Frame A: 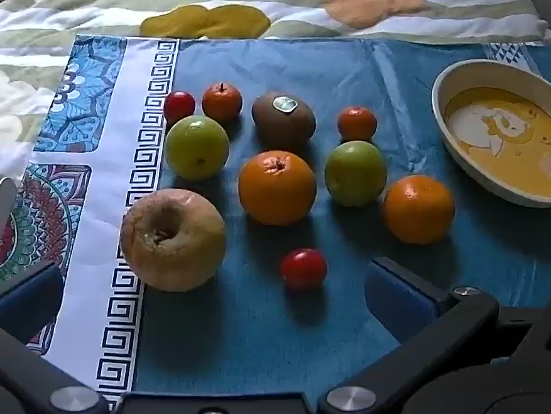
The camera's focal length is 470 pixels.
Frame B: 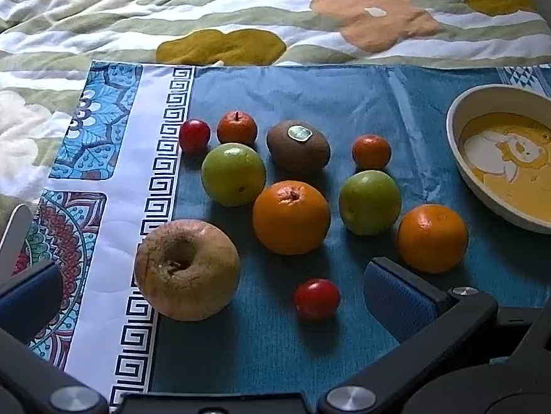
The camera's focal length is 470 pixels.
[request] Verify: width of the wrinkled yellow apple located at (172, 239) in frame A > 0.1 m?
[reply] no
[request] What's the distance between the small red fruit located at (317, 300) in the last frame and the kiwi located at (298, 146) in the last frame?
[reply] Estimated: 0.145 m.
